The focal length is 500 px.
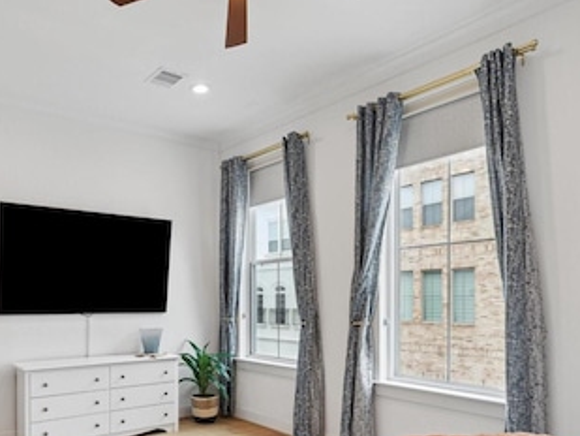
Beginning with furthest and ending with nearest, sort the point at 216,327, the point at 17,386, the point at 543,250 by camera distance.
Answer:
the point at 216,327 → the point at 17,386 → the point at 543,250

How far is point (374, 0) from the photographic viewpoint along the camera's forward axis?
120 inches

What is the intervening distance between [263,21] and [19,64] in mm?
1698

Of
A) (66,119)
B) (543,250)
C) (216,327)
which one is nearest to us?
(543,250)

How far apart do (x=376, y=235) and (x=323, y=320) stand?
0.87 metres

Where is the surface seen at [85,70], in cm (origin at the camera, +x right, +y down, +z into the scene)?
(-147, -104, 350)

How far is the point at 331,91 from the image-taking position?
414cm

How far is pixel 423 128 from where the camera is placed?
3.63 metres

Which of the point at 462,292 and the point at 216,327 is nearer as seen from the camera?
the point at 462,292

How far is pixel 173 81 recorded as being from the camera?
381cm

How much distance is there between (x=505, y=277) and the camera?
2982 millimetres

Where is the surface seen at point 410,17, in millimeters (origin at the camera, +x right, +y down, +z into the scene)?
(645, -1129, 3260)

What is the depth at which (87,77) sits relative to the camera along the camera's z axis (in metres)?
3.61

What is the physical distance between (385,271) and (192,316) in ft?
6.68

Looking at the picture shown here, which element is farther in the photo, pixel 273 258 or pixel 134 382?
pixel 273 258

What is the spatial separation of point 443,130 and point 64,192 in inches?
116

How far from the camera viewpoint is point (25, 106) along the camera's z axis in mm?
3914

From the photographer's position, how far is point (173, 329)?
4675 mm

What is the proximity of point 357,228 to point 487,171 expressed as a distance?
34.7 inches

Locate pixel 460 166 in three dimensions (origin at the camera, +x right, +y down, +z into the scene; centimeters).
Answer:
(107, -31, 362)

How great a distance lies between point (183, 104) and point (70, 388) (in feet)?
8.14

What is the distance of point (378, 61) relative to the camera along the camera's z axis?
3761 mm

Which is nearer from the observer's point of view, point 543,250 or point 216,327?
point 543,250
